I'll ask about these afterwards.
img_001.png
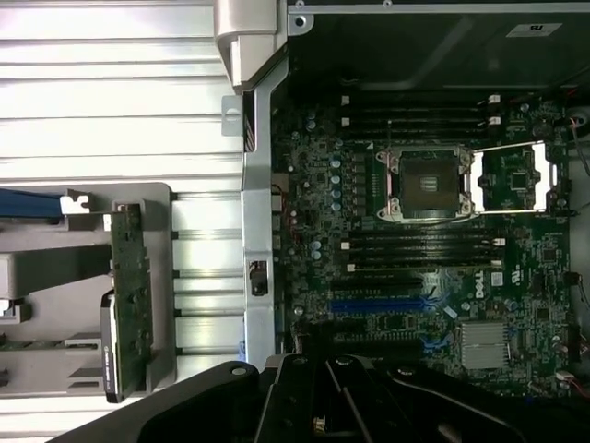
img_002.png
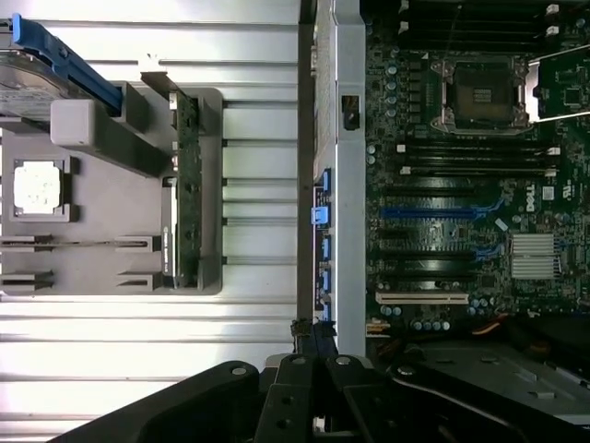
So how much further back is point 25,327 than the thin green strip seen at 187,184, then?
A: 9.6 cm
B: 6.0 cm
B: 6.0 cm
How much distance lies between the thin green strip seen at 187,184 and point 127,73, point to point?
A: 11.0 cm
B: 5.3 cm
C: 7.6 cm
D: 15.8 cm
D: 15.8 cm
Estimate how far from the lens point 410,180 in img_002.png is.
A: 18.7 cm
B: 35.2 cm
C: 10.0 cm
B: 35.2 cm
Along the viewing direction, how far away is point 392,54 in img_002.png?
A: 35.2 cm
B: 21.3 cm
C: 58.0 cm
A: 35.2 cm
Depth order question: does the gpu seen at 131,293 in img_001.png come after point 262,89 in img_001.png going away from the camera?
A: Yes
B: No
A: Yes
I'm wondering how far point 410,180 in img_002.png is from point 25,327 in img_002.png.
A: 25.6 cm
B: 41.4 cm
B: 41.4 cm
